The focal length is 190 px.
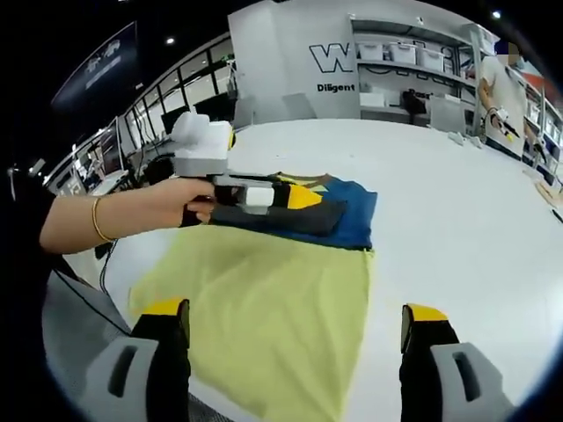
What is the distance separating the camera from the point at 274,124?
1004mm

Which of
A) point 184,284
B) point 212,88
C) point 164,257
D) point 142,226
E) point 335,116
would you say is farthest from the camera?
point 212,88

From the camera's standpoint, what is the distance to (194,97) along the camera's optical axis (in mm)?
3011

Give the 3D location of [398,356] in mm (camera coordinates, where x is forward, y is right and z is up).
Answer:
(128, 110, -140)

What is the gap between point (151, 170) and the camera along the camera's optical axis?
2.05m

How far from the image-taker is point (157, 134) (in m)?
3.88

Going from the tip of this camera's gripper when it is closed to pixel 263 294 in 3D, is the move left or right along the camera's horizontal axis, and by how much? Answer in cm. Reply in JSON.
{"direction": "left", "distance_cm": 4.7}

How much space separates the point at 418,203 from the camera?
0.973 feet

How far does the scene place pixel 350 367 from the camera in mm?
134

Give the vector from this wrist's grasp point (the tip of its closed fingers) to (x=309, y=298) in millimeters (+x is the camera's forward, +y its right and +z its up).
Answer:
(77, 9, -37)

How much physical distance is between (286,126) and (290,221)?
0.80 meters

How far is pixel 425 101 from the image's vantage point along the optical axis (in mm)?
1330

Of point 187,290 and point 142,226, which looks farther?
point 187,290

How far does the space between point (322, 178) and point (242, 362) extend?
1.197 ft

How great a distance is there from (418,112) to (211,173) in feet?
7.16

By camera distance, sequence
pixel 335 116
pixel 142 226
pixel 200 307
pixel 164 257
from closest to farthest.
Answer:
pixel 142 226
pixel 200 307
pixel 164 257
pixel 335 116

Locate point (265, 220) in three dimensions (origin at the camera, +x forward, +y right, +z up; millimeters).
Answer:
(319, -46, 0)

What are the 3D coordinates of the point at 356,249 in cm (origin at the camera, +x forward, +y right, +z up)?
(24.7, 9.1, -4.1)

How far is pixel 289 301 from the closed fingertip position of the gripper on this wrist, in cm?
8.8

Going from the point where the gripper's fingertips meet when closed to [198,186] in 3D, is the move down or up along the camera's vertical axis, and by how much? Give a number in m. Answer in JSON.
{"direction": "up", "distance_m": 0.093}

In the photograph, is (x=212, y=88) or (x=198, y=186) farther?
(x=212, y=88)

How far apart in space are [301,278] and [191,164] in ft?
0.61

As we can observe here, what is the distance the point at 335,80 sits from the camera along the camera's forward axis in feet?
6.42

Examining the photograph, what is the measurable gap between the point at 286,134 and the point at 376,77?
2.13m

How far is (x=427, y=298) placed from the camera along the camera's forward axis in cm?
16.7

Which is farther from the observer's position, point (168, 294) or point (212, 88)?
point (212, 88)

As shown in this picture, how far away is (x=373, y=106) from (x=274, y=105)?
53.83 inches
